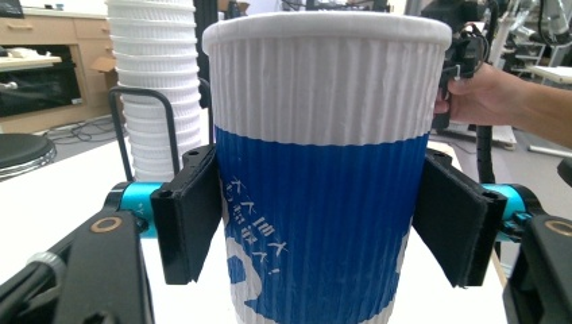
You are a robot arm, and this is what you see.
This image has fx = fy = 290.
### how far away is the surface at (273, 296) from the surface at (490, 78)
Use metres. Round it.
0.35 meters

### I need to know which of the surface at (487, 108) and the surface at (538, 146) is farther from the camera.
The surface at (538, 146)

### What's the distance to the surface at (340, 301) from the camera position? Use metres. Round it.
0.08 meters

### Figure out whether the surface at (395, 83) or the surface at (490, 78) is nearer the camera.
The surface at (395, 83)

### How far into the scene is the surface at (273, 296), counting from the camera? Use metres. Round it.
0.08 meters

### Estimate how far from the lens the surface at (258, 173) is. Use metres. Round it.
0.07 meters

